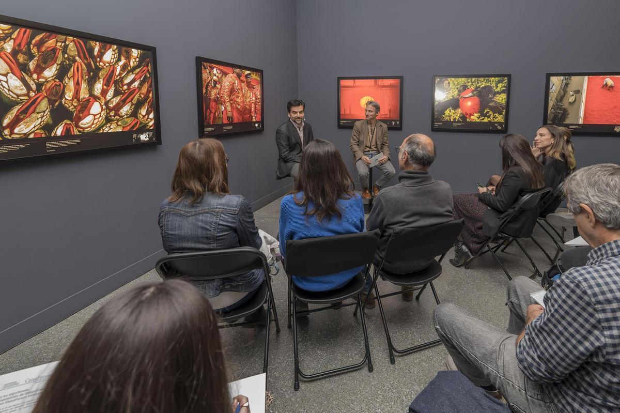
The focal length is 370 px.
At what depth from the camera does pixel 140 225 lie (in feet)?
11.6

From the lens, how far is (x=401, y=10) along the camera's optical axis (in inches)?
241

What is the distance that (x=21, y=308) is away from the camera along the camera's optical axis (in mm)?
2543

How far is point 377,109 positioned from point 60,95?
4337 mm

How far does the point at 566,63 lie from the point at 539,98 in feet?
1.86

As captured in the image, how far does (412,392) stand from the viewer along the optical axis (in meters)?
2.07

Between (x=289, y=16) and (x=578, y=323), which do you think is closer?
(x=578, y=323)

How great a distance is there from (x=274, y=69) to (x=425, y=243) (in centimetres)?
460

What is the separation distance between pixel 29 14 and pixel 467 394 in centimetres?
320

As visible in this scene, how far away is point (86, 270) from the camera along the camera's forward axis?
2.99 meters

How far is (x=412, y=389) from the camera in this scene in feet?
6.85

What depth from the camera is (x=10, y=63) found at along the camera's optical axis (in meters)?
2.29

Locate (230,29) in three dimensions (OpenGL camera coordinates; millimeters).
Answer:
(-1003, 2234, -4715)

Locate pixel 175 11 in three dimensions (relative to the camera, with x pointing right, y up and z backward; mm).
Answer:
(-1346, 1955, -3744)

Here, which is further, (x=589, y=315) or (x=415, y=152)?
(x=415, y=152)

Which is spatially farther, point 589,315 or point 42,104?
point 42,104

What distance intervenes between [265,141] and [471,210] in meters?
3.28

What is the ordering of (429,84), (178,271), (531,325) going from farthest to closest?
(429,84), (178,271), (531,325)

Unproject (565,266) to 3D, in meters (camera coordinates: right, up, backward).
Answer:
(1.46, -0.34, -2.14)

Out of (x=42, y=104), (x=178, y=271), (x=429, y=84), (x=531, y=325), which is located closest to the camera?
(x=531, y=325)

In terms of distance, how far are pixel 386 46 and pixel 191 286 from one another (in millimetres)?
6464

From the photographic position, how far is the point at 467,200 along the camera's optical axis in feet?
13.1

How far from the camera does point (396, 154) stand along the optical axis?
22.0 feet
